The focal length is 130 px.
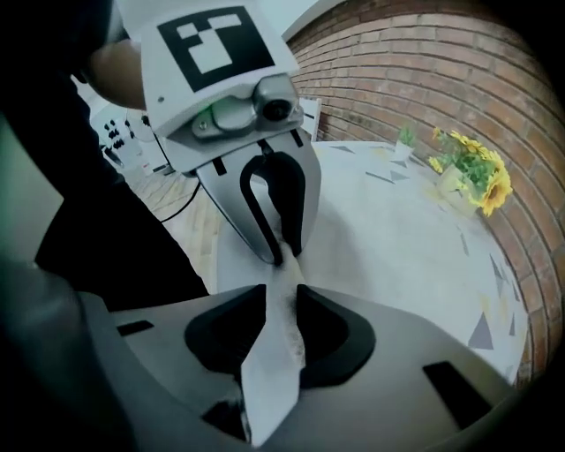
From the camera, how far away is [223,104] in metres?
0.077

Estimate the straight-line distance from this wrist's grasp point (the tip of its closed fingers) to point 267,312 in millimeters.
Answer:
30

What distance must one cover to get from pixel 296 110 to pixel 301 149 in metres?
0.036

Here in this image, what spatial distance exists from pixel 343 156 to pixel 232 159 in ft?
0.972

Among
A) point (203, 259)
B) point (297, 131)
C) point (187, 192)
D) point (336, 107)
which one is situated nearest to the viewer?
point (297, 131)

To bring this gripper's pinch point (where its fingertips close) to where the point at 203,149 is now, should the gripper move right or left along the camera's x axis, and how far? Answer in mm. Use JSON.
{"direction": "left", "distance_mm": 58}

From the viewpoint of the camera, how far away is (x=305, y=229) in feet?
0.428

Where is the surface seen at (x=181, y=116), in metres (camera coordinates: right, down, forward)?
(-0.071, -0.073, 0.065)

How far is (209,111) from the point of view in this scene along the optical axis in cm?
7.6

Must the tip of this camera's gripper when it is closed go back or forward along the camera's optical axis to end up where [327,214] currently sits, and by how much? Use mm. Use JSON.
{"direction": "forward", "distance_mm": 72}

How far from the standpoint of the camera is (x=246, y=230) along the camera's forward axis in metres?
0.113

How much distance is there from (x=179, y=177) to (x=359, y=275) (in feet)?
8.502

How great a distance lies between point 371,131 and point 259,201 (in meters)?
0.637

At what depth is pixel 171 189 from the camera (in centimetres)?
160.4

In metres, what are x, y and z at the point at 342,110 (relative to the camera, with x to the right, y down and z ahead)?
(0.328, -0.618, 0.581)

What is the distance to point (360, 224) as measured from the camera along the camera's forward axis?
16.5cm

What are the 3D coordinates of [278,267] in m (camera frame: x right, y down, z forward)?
(-0.005, 0.044, 0.124)

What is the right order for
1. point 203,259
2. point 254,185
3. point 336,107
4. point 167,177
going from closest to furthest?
1. point 254,185
2. point 336,107
3. point 203,259
4. point 167,177

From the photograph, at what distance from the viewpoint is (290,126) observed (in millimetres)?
108

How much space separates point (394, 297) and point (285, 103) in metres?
0.202

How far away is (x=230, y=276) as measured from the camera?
0.130 m

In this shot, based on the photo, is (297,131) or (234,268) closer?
(297,131)

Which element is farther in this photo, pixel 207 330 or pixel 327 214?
pixel 327 214

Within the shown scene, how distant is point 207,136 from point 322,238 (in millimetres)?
152

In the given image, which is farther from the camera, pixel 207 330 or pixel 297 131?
pixel 297 131

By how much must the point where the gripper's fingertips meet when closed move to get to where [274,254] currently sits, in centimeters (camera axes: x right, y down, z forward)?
(-0.1, -2.2, 1.7)

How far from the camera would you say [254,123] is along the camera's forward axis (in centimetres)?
9.4
